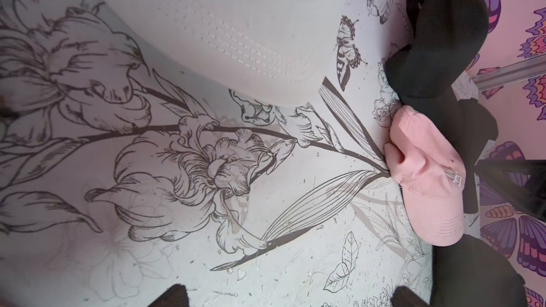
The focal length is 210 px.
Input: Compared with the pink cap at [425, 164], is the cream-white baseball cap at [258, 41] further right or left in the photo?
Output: left
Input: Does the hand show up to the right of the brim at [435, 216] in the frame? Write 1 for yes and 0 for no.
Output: 0
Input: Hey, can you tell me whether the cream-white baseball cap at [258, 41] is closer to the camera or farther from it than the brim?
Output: closer
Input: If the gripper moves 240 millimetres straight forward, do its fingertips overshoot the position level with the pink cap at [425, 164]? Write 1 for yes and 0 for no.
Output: 1
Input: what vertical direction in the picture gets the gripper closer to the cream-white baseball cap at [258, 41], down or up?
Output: up
